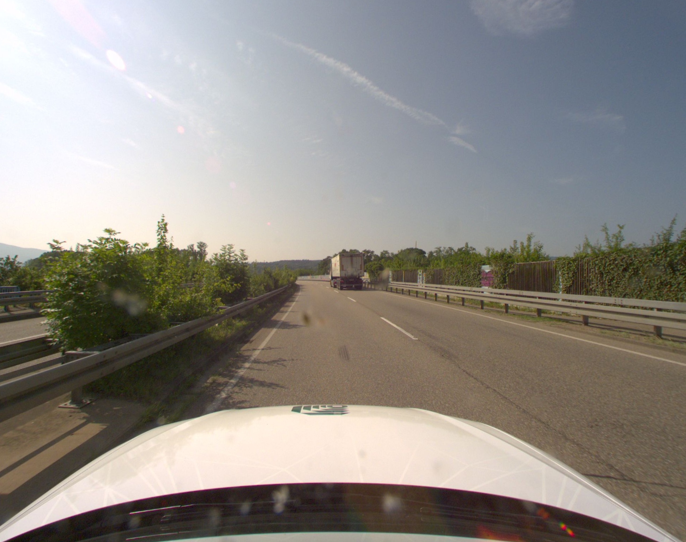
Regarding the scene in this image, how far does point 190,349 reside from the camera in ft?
21.2

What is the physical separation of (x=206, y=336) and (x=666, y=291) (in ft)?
42.4

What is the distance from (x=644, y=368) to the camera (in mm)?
5750

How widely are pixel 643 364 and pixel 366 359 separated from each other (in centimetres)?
444

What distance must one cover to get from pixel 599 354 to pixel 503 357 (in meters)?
1.88

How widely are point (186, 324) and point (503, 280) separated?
17555mm

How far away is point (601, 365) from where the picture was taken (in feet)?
19.5

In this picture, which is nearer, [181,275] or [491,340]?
[181,275]

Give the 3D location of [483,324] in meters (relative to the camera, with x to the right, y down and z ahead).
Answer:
(4.02, 1.57, 10.40)

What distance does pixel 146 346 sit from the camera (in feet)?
15.3

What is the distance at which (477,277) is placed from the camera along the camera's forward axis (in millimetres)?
22276

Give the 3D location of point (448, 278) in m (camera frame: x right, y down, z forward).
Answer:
(7.89, 0.56, 27.02)

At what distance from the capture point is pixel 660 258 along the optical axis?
35.9 ft

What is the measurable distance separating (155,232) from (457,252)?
2533cm

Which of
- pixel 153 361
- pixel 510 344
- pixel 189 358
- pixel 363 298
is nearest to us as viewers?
pixel 153 361

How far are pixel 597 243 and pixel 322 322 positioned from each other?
40.6ft

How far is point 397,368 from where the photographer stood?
5756 millimetres

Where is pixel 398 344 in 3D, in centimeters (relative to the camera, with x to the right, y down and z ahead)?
(117, 161, 771)

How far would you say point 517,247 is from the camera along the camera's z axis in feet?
72.7

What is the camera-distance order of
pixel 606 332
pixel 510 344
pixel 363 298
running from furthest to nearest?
pixel 363 298 > pixel 606 332 > pixel 510 344

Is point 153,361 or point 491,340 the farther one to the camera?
point 491,340

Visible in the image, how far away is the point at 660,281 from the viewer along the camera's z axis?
10950mm

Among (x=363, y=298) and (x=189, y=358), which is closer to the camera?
(x=189, y=358)
